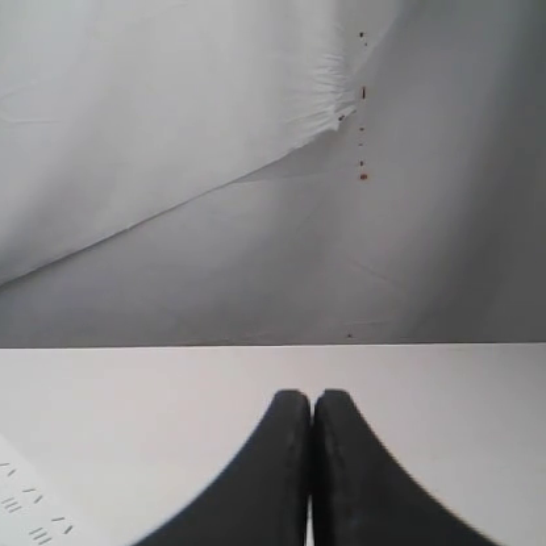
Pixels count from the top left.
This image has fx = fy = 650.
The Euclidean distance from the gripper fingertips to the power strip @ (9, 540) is 35.2 cm.
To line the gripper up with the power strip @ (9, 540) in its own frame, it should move 17.7 cm left and 20.8 cm down.
